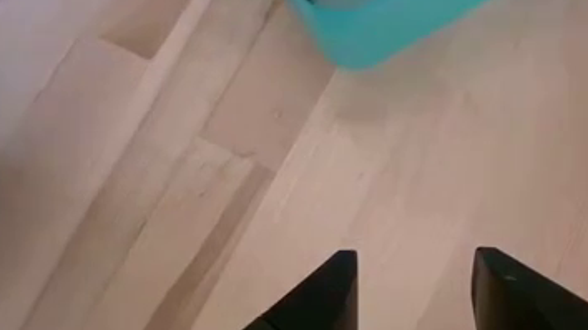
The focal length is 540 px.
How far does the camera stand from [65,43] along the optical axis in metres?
0.318

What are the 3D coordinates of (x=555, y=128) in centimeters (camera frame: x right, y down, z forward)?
(13.0, -1.8, 25.5)

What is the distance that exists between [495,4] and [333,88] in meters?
0.099

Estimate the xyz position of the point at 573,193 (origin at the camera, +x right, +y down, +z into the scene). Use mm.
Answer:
(135, 14, 245)

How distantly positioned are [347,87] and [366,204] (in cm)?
6.4

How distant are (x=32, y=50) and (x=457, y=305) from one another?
0.268 meters

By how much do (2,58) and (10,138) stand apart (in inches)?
1.95

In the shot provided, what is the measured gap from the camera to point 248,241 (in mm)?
267

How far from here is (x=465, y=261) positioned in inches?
9.65

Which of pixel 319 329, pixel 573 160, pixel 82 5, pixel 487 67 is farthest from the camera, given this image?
pixel 82 5

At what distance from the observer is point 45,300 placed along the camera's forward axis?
27.6cm

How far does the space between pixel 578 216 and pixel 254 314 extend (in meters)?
0.161

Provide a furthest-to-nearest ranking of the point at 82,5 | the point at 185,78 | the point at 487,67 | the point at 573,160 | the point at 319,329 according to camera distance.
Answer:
the point at 82,5 → the point at 185,78 → the point at 487,67 → the point at 573,160 → the point at 319,329

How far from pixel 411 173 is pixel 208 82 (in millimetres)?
119

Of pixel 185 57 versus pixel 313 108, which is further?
pixel 185 57

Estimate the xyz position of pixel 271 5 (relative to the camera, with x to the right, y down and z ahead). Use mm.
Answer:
(-11, -88, 303)

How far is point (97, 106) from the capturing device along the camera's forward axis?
30.3 cm

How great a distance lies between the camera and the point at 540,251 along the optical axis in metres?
0.240

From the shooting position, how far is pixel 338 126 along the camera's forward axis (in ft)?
0.905

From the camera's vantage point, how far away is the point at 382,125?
272mm

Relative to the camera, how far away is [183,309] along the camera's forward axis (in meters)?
0.263

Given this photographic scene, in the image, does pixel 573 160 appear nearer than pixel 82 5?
Yes

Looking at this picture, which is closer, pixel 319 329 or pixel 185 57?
pixel 319 329
